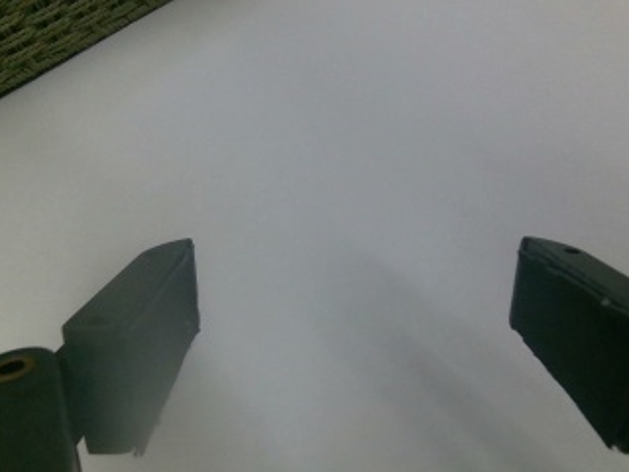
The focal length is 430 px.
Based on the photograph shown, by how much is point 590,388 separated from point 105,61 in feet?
1.112

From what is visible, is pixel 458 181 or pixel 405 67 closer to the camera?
pixel 458 181

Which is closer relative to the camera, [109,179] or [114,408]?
[114,408]

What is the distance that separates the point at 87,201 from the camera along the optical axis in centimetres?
23.2

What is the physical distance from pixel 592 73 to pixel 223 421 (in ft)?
0.788

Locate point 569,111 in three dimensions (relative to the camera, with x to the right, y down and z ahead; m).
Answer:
(0.124, -0.061, 0.207)

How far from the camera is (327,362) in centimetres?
16.2

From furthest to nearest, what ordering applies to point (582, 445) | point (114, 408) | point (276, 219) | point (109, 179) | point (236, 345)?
1. point (109, 179)
2. point (276, 219)
3. point (236, 345)
4. point (582, 445)
5. point (114, 408)

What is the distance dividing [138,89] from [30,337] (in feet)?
0.546

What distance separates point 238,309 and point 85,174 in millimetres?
136

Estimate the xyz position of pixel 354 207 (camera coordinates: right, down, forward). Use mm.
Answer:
(19, -13, 199)

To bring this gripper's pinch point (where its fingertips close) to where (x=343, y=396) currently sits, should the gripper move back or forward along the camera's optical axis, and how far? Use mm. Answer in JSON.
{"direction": "forward", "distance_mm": 42}

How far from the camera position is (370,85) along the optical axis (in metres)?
0.241

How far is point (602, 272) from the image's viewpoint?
0.080 meters

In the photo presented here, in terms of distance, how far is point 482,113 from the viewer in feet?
0.708

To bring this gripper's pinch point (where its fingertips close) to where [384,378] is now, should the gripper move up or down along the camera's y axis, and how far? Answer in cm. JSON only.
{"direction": "down", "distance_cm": 4.5}

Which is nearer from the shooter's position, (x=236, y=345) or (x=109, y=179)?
(x=236, y=345)

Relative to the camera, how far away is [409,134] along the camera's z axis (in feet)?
0.711

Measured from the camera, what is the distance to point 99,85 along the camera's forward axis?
290 mm

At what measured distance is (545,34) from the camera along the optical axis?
23.9 cm

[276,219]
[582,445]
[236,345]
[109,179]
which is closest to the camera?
[582,445]

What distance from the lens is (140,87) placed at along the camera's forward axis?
0.280 meters

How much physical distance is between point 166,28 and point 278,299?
0.243 m

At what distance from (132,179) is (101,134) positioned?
5.2 cm

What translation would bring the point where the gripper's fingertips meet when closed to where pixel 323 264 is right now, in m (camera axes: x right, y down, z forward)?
(-0.005, 0.006, 0.073)

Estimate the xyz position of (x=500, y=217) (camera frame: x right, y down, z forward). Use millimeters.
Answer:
(80, -8, 183)

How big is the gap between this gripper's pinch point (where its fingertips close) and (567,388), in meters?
0.055
